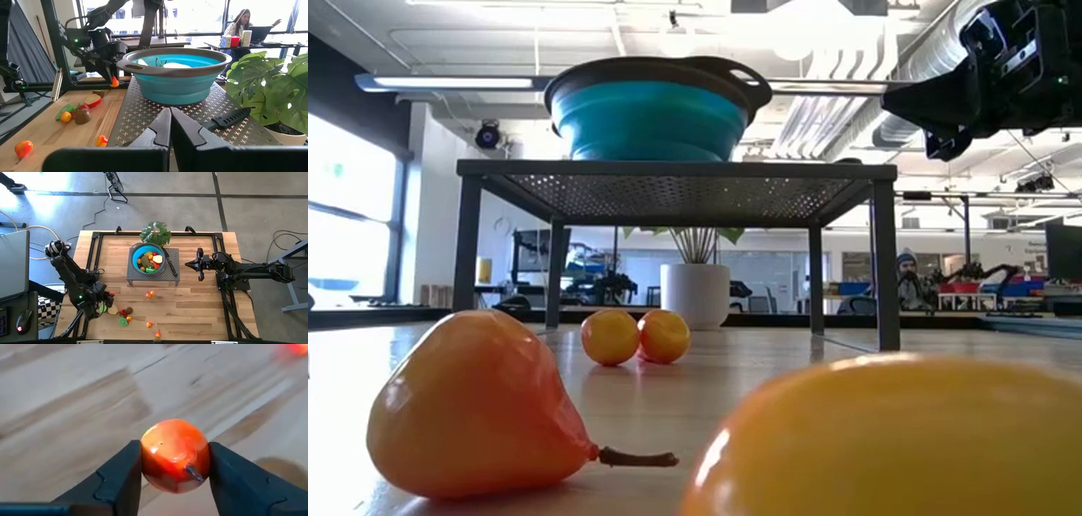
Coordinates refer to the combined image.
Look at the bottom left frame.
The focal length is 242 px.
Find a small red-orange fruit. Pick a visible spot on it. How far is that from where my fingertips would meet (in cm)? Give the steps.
Where the fingertips would meet: at (173, 451), depth ≈ 11.0 cm
Small red-orange fruit: at (173, 455), depth ≈ 8.9 cm
Forward = object depth − fingertip depth = 8.9 − 11.0 = -2.1 cm
Right of the fingertips ≈ -0.2 cm
Down from the fingertips ≈ -0.2 cm
Distance = √(forward² + right² + down²) = √((-2.1)² + (-0.2)² + (-0.2)²) = 2.1 cm
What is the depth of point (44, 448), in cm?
16.4
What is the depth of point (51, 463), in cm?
16.4
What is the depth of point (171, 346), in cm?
21.0
